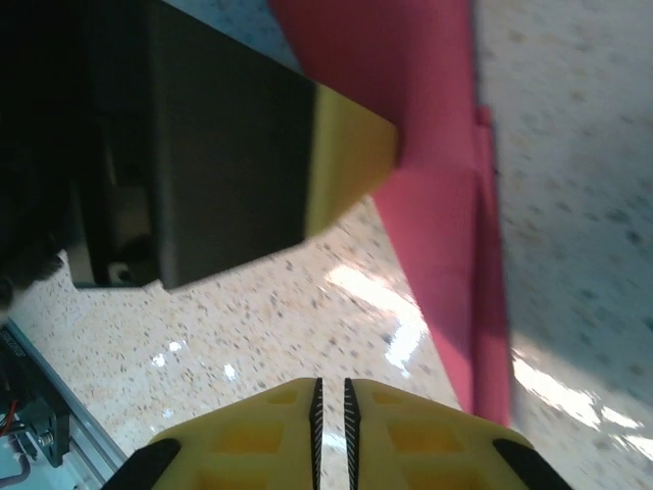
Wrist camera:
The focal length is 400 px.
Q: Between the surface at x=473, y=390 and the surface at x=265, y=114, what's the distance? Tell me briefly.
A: Around 9.6 cm, point to point.
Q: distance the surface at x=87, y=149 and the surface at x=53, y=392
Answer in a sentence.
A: It's about 33.4 cm.
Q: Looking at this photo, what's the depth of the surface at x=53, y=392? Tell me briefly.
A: About 32.9 cm.
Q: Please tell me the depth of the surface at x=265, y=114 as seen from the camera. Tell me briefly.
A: Roughly 8.0 cm from the viewpoint.
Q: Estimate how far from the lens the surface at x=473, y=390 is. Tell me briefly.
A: Around 11.8 cm.
